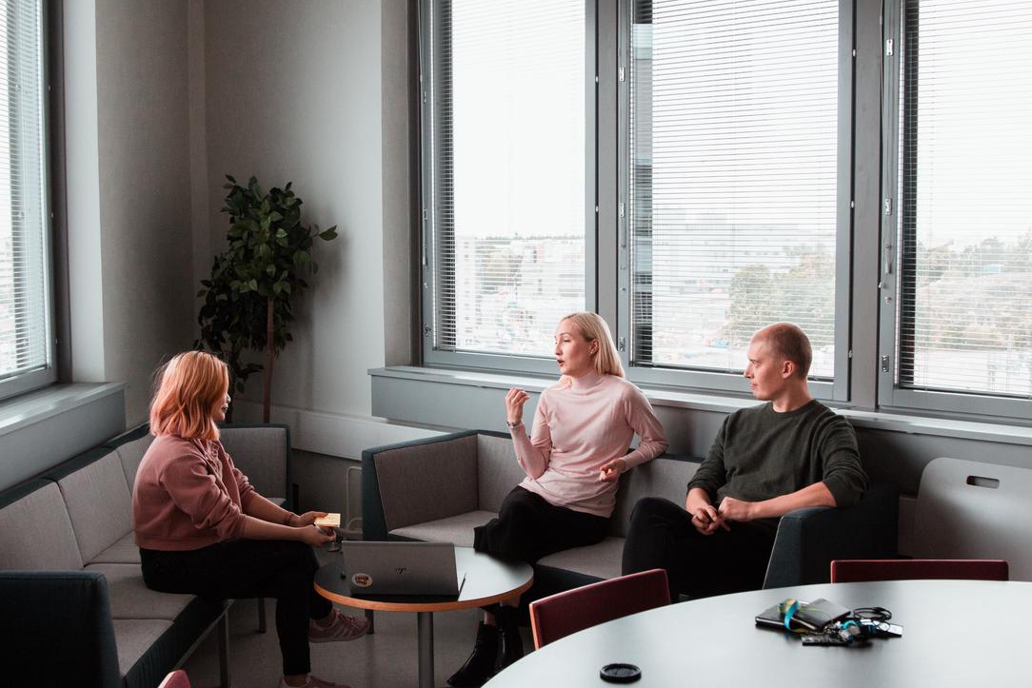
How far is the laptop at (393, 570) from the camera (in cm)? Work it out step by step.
Endpoints: (343, 570), (457, 570)
True span ≈ 35.3 cm
Apparent span = 457 - 343 = 114 px
Focal length ≈ 1070 px
Depth = focal length * true span / apparent span = 1070 * 35.3 / 114 = 331.3 cm
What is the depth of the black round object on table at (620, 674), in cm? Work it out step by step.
Endpoints: (599, 673), (641, 673)
True span ≈ 7.8 cm
Apparent span = 641 - 599 = 42 px
Depth = focal length * true span / apparent span = 1070 * 7.8 / 42 = 198.7 cm
